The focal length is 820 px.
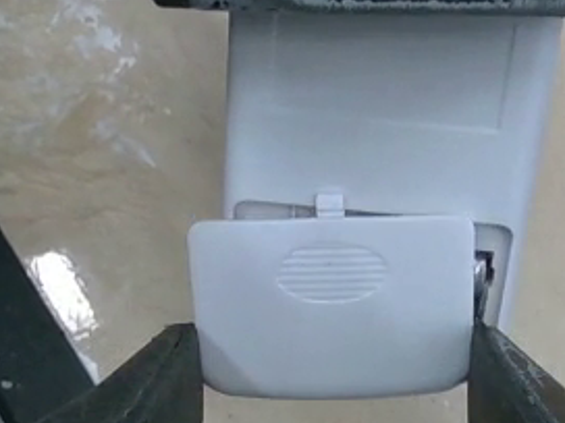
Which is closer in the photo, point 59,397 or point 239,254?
point 239,254

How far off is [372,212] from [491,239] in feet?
0.07

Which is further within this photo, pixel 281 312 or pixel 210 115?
pixel 210 115

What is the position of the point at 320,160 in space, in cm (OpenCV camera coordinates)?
(0.7, -0.8, 13.7)

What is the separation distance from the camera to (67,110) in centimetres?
32.3

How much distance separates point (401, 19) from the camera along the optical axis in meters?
0.13

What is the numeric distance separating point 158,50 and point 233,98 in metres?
0.20

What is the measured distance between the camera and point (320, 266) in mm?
141

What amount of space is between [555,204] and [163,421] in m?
0.24

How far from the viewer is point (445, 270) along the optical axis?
137 mm

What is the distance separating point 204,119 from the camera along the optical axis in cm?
32.2

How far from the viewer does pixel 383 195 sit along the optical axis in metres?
0.14

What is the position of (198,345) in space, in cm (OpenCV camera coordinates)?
(-1.4, 2.2, 13.6)

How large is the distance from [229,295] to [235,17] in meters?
0.05

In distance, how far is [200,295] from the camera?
144 mm

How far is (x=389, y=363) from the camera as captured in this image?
142 mm

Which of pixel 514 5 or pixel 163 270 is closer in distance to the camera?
pixel 514 5

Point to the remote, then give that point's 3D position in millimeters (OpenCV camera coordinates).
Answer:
[391,90], at (18, -19, 132)
